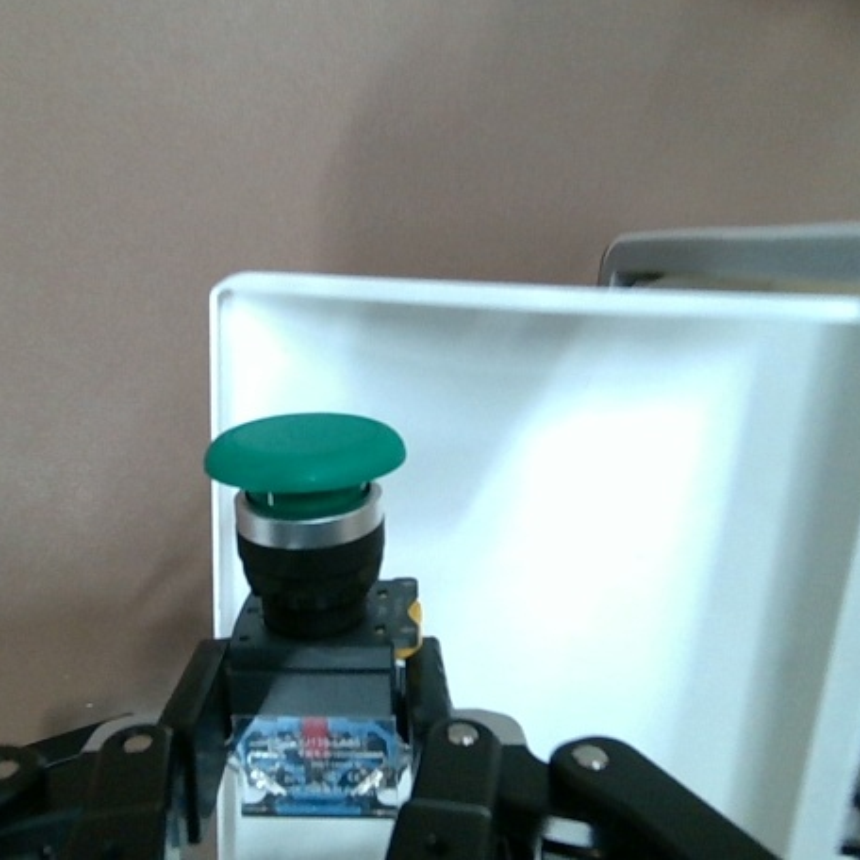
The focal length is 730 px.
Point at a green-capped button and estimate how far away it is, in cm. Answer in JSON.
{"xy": [304, 464], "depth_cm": 14.0}
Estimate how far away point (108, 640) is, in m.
0.321
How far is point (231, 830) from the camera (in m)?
0.256
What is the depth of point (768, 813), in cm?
24.5
